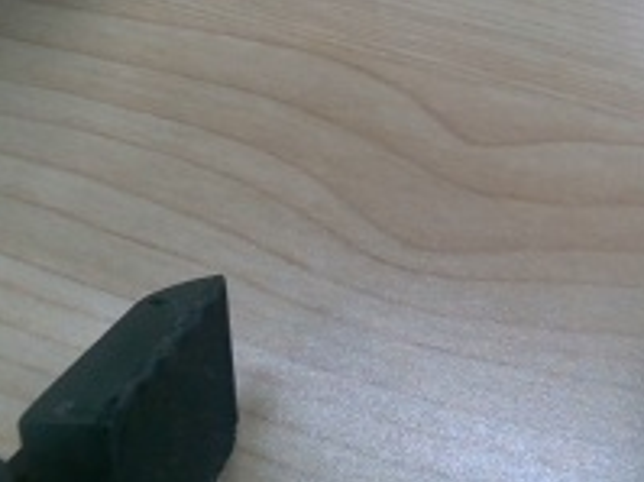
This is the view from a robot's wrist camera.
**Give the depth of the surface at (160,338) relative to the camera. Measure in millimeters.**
I'd say 76 millimeters.

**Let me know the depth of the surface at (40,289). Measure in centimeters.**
That's 12.6 centimeters.

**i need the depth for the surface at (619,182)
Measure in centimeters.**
Close to 12.3 centimeters.

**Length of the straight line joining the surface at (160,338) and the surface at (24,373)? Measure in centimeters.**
About 5.3 centimeters.

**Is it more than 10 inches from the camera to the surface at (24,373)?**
no

